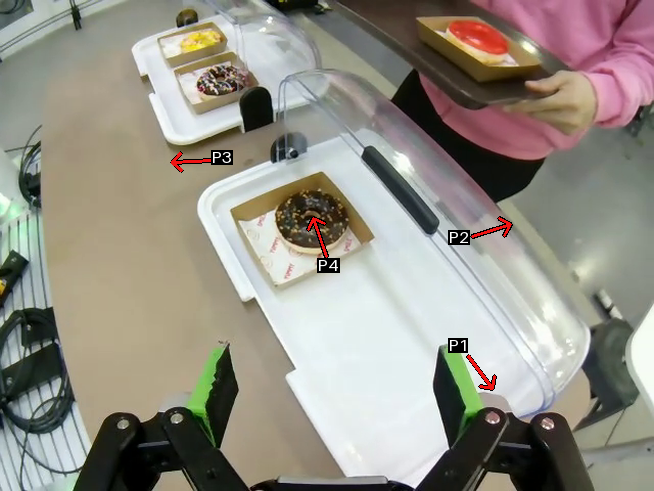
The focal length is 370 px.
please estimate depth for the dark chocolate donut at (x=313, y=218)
476 mm.

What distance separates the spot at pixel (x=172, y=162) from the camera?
551 mm.

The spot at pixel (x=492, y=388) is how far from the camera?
401 mm.

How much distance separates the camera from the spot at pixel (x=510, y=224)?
323 mm.

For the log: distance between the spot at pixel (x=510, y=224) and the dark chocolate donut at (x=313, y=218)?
247 mm.

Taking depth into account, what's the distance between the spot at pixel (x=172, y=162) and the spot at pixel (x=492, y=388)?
568 mm.

